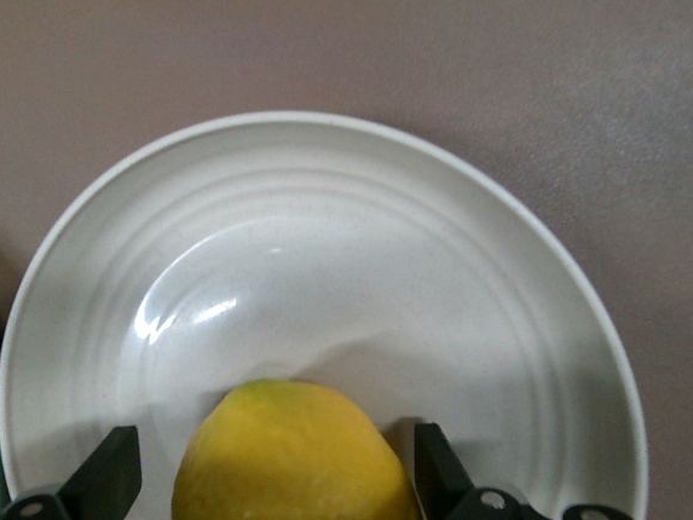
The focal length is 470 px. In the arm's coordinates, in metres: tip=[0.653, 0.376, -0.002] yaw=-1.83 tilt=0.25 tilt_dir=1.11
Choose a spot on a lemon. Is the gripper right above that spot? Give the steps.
Lemon: pixel (288, 467)
Spot straight below the gripper: (278, 431)
Error right in the image ~ 0.017 m
Error up in the image ~ 0.013 m, ignoring height (the point only appears below the landing spot because of the viewpoint)
Image right, in the arm's axes = (cos(yaw), sin(yaw)) = (cos(-1.83), sin(-1.83)) = (-0.256, -0.967)
Image up, in the arm's axes = (-sin(yaw), cos(yaw)) = (0.967, -0.256)
Move = error right * image right + error up * image up = 0.017 * (-0.256, -0.967) + 0.013 * (0.967, -0.256) = (0.008, -0.020) m
New position = tip + move = (0.653, 0.376) + (0.008, -0.020) = (0.661, 0.356) m
Distance to move = sqrt(0.008**2 + (-0.020)**2) = 0.022 m
Lined up (within 0.02 m)? 0.022 >= 0.02, so no
